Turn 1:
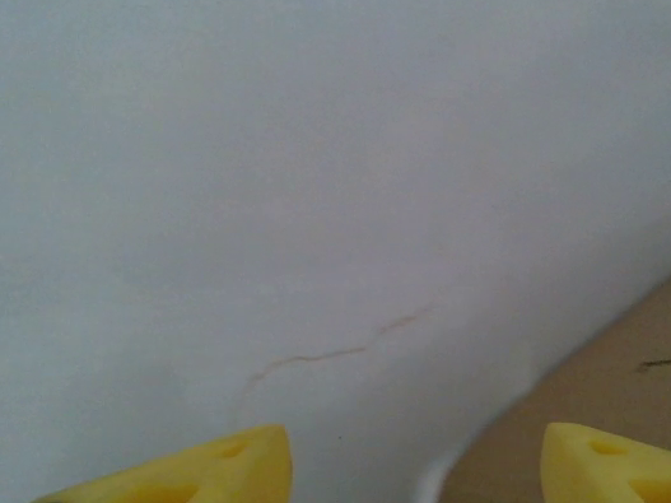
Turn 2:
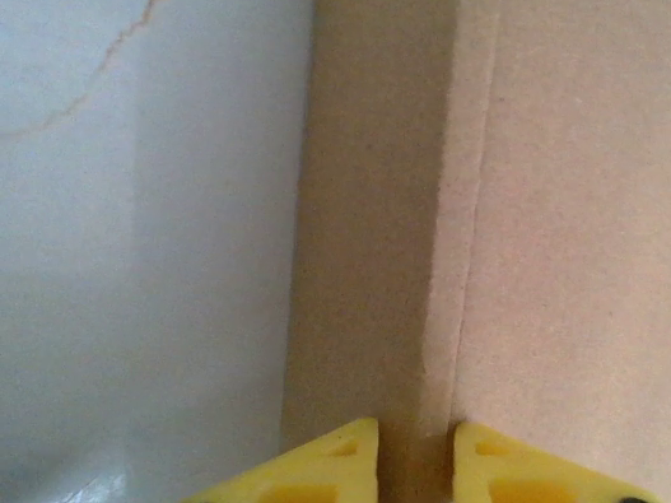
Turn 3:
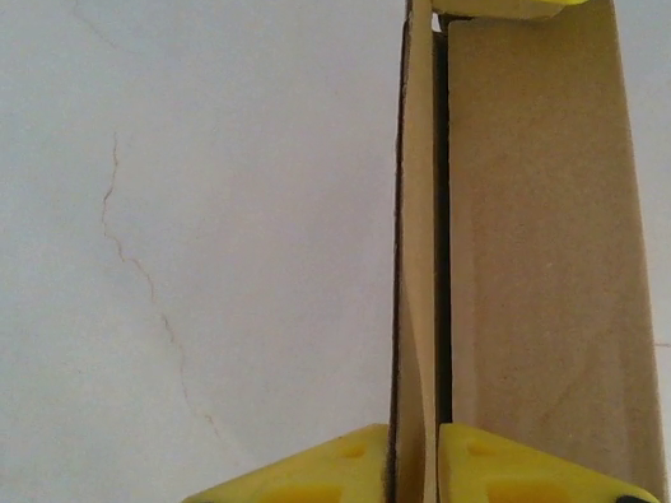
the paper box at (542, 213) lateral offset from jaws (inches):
1.3 to the right
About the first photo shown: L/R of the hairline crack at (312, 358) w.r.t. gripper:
left
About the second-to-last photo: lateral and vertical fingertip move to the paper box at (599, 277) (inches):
1.7 to the right; 0.7 up
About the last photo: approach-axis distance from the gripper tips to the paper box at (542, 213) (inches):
2.2
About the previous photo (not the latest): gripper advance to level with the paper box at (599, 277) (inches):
1.5
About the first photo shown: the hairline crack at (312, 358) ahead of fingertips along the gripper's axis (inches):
2.7
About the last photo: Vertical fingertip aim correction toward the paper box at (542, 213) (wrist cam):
up
